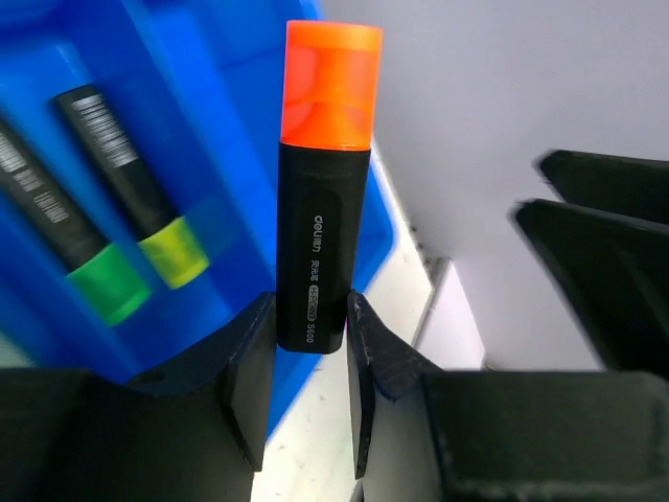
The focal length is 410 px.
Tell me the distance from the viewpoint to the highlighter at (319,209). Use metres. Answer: 0.124 meters
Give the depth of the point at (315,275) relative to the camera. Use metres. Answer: 0.134 meters
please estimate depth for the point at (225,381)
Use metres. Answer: 0.075 meters
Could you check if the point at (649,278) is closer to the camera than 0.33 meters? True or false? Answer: true
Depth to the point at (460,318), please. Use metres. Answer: 0.607 meters
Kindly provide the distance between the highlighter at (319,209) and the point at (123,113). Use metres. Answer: 0.132 meters
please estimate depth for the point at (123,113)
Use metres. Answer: 0.196 meters
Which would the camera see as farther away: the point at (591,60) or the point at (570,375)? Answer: the point at (591,60)
